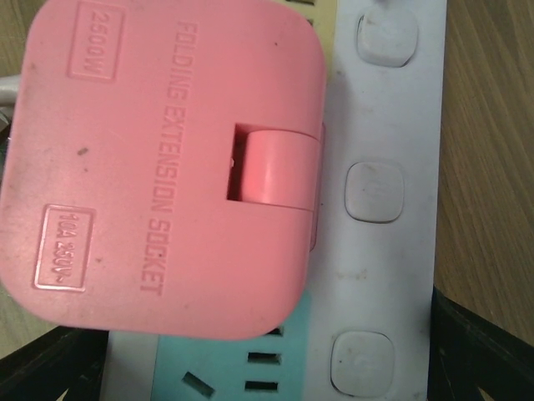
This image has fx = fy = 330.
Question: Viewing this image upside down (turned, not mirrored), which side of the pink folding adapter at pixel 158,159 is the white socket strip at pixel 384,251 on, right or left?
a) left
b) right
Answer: a

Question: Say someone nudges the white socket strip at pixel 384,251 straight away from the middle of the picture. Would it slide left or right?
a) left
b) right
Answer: b

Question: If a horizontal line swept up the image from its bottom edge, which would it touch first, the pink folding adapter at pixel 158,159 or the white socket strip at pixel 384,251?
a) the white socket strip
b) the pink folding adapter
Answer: a

